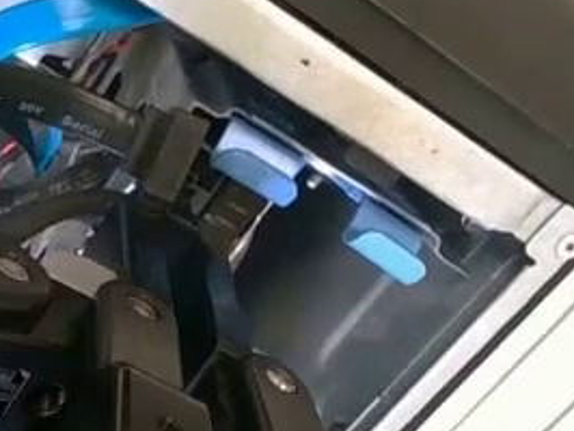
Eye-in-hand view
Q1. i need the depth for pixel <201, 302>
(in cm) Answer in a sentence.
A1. From the viewpoint of this photo, pixel <201, 302> is 14.7 centimeters away.

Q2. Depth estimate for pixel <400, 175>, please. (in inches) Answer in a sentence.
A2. The range from the camera to pixel <400, 175> is 6.4 inches.

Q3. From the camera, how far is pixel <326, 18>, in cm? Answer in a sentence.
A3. Along the camera's viewing axis, pixel <326, 18> is 13.9 centimeters out.

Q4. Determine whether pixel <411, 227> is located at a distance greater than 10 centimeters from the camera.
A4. yes

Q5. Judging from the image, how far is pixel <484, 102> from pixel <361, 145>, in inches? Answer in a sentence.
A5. A string stretched from pixel <484, 102> to pixel <361, 145> would measure 0.8 inches.

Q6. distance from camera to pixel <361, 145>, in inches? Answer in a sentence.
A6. Pixel <361, 145> sits 5.9 inches from the camera.

